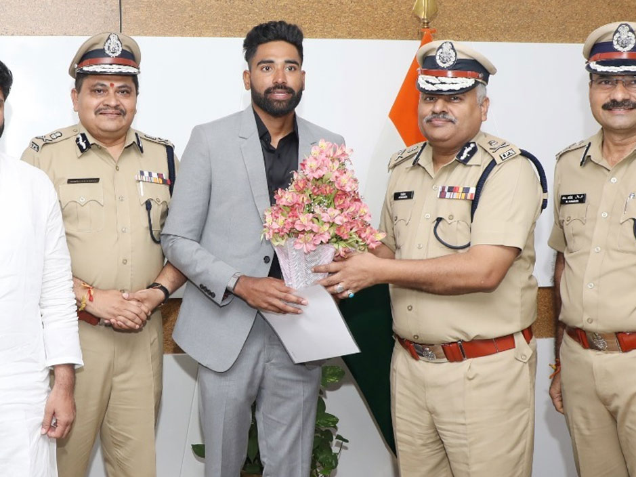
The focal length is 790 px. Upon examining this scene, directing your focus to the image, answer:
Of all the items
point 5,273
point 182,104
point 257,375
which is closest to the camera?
point 5,273

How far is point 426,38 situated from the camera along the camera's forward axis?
372 cm

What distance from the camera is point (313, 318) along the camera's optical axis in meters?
2.61

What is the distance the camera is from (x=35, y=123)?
142 inches

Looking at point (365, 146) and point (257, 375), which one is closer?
point (257, 375)

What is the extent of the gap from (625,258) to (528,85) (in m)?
1.54

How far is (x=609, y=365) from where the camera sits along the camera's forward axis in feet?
8.90

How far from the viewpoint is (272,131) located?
2933 mm

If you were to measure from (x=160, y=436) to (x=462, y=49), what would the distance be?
2262 millimetres

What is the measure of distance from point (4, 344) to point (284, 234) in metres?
0.91

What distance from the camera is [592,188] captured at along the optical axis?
2.87 m

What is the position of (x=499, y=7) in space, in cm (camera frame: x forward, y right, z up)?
(400, 92, 117)

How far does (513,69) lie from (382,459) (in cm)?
208

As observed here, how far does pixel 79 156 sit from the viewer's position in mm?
3041

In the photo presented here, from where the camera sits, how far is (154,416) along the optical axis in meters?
3.08

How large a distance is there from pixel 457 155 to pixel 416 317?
0.60m

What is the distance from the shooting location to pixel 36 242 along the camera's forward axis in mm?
2525

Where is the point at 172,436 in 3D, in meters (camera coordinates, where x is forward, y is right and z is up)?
(3.79, -0.70, -0.95)

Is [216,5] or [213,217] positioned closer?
[213,217]

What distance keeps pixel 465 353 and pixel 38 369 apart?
4.66ft

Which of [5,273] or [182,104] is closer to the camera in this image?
[5,273]

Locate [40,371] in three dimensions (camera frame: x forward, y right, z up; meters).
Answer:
(2.50, -0.88, -0.42)

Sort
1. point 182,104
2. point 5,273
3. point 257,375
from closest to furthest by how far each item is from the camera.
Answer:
point 5,273 < point 257,375 < point 182,104
